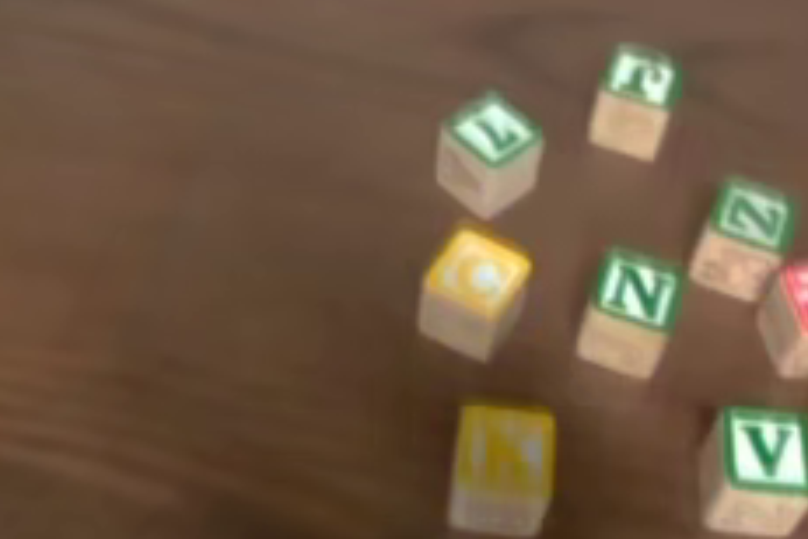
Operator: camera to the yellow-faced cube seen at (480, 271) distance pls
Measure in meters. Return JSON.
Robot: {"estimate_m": 0.403}
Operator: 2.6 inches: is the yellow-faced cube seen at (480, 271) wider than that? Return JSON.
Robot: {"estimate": false}
